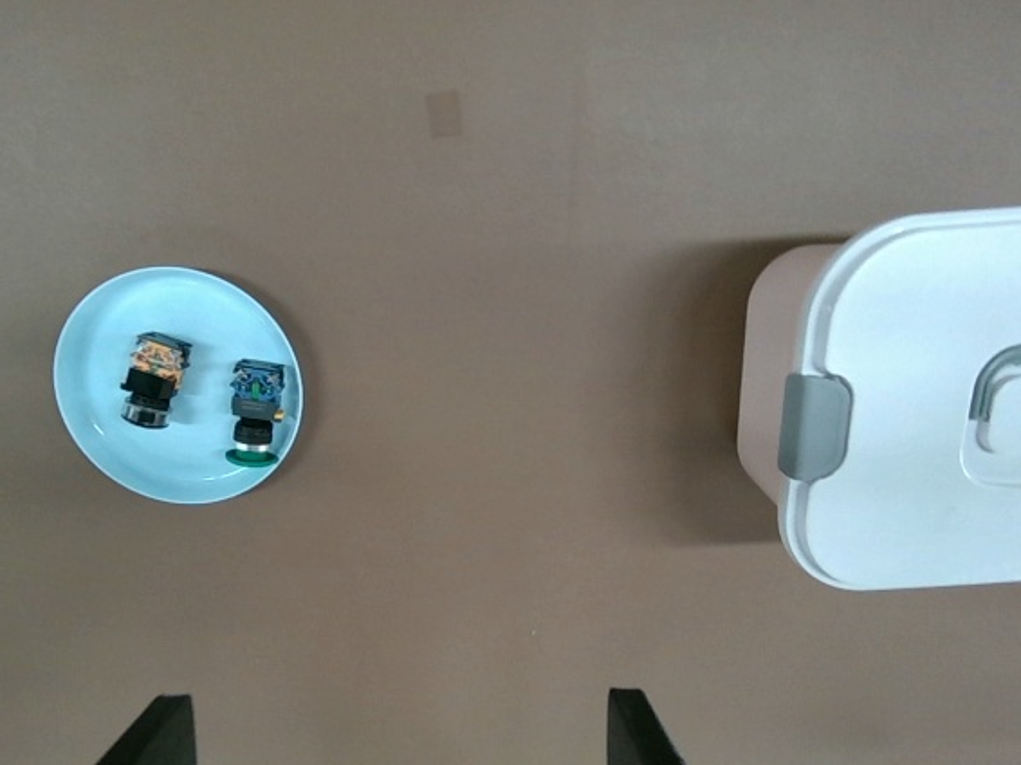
Tell me if the light blue plate would slide into a 0.4 m opening without touching the sides. Yes or no?
=> yes
Where along the depth axis is the light blue plate, counting from the camera?
=> 0.556 m
